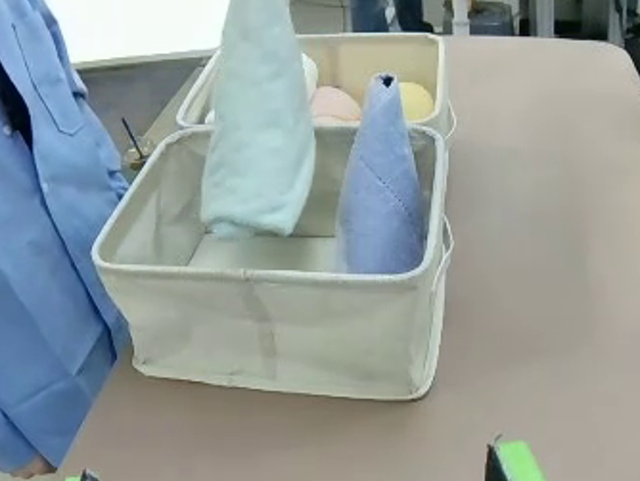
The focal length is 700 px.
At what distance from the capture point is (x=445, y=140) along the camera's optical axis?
0.63 meters

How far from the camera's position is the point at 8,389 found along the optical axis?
0.57 m

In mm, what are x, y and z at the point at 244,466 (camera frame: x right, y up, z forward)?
(-59, -182, 539)

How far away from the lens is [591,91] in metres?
0.97

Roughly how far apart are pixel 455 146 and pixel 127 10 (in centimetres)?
106.8

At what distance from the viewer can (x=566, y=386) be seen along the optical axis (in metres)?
0.57

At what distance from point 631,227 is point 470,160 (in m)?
0.22

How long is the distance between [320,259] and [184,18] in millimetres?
979

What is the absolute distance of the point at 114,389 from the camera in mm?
612

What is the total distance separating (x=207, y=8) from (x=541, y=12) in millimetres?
1094

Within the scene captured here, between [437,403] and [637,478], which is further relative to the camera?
[437,403]

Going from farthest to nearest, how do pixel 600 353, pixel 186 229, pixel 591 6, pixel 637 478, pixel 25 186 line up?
pixel 591 6 → pixel 186 229 → pixel 600 353 → pixel 25 186 → pixel 637 478

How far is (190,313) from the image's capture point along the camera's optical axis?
21.95 inches

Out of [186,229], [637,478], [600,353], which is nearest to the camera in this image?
[637,478]

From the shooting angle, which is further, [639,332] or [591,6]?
[591,6]

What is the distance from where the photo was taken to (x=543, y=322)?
63.3 centimetres

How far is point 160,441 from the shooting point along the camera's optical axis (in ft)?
1.85

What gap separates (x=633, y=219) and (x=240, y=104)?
1.570ft

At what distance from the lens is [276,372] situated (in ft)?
1.92

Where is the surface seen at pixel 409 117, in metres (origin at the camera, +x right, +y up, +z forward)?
(0.114, 0.154, 0.865)

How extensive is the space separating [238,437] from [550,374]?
0.28 meters

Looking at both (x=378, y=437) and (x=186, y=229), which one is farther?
(x=186, y=229)

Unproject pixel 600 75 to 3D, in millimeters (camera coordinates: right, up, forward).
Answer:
(443, 257, 1012)
